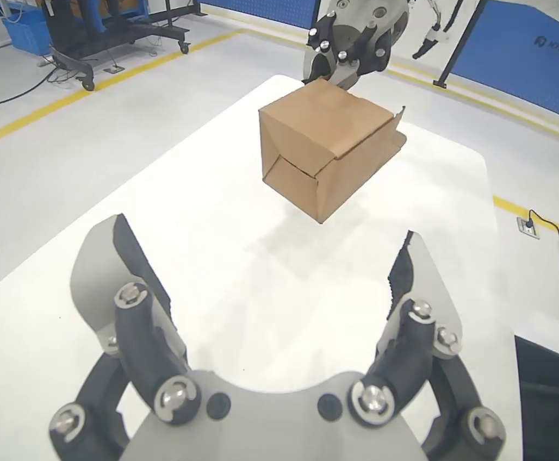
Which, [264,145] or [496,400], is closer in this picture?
[264,145]

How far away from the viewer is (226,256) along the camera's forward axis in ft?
1.11

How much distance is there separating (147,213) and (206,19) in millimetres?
3690

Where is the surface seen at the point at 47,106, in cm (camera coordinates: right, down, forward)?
(-146.0, -78.0, 151.4)

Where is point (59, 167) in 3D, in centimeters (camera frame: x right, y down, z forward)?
(-108.4, -30.8, 121.7)

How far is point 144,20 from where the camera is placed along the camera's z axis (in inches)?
89.62

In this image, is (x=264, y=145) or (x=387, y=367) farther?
(x=264, y=145)

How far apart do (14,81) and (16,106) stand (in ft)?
1.38

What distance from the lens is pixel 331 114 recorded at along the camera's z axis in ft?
0.69

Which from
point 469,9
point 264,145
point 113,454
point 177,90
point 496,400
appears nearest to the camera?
point 113,454

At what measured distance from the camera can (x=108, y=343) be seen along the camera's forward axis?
77 millimetres

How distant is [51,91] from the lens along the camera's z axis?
1.61m

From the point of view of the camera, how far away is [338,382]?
0.204 ft

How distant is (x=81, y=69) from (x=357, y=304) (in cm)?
220.2

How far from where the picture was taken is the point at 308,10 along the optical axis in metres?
2.60

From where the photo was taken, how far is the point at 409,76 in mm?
2661

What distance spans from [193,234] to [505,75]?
11.028ft

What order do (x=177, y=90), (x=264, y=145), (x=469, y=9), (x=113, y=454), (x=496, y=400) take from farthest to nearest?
(x=469, y=9) → (x=177, y=90) → (x=496, y=400) → (x=264, y=145) → (x=113, y=454)

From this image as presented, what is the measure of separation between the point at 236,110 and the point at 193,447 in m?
0.61

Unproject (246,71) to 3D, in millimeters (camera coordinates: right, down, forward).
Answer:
(-285, -1380, 2190)

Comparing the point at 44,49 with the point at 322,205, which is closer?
the point at 322,205

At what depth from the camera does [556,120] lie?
92.86 inches

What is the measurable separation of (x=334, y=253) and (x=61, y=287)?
0.34 metres
